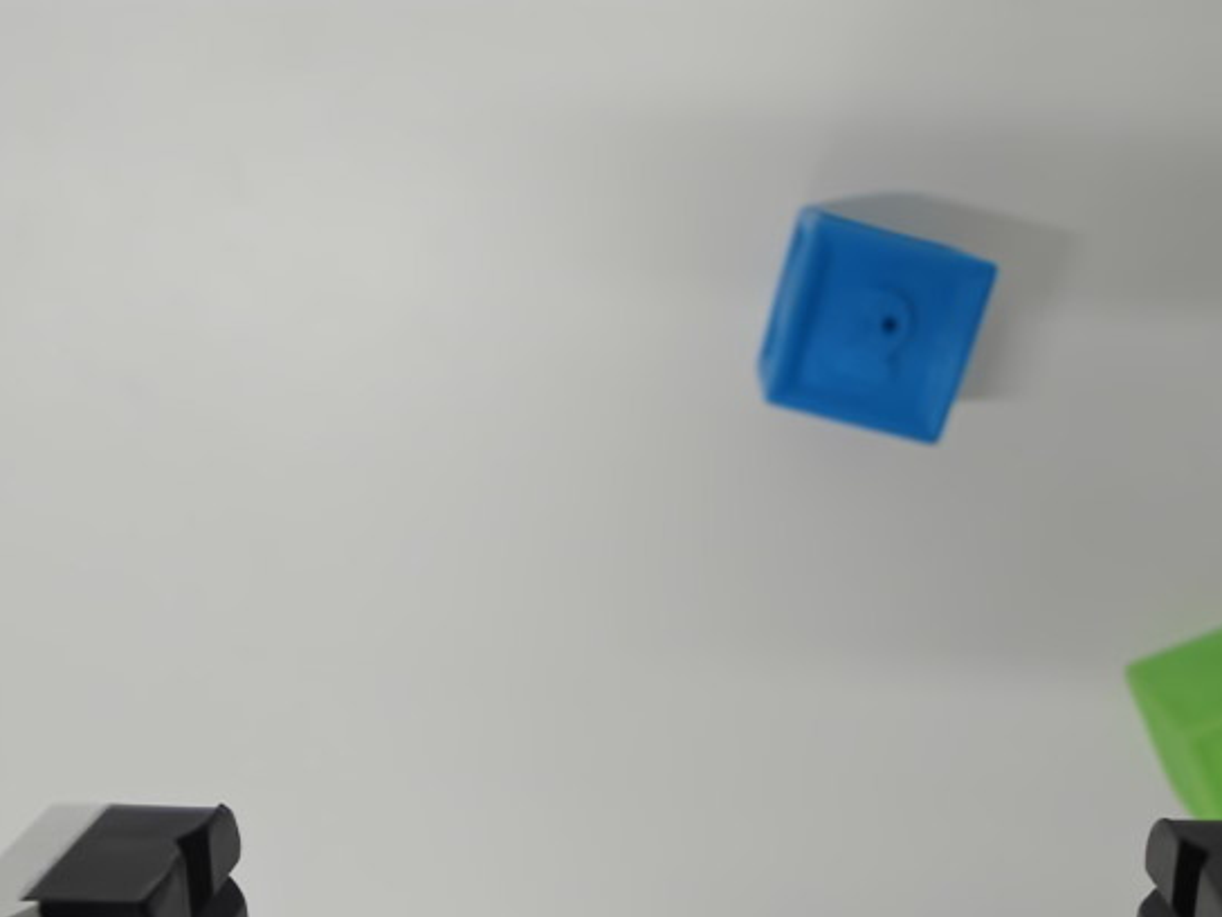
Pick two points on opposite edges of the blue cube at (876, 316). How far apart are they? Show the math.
Actual span ≈ 5.5 cm
Opposite edges: (846, 422), (900, 234)
Span in pixels = sqrt((900 - 846)^2 + (422 - 234)^2) = 196 px
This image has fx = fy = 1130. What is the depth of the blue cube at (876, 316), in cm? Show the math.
Depth = focal length * actual span / span in pixels = 1130 * 5.5 / 196 = 31.7 cm
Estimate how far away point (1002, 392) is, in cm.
38.2
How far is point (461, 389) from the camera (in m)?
0.383
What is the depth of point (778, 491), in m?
0.393
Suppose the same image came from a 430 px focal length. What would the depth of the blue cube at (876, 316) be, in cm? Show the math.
Depth = focal length * actual span / span in pixels = 430 * 5.5 / 196 = 12.1 cm
